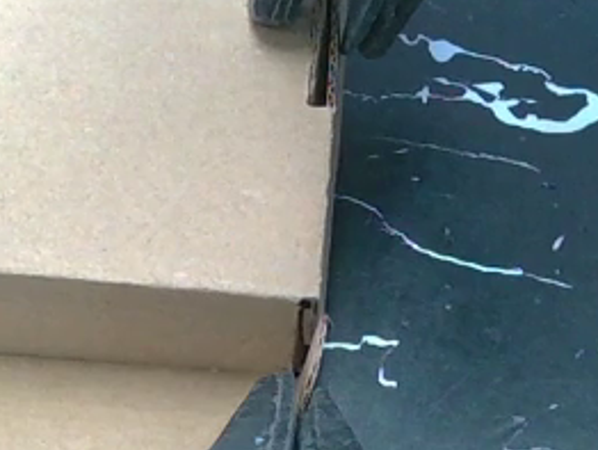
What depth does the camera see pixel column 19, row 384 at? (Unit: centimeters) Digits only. 15.6
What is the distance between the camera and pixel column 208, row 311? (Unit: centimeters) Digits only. 14.6
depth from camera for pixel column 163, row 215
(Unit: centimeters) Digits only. 14.9
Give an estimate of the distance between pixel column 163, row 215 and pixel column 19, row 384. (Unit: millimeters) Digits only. 41
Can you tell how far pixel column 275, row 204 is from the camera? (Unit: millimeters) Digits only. 151
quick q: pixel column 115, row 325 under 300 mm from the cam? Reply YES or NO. YES
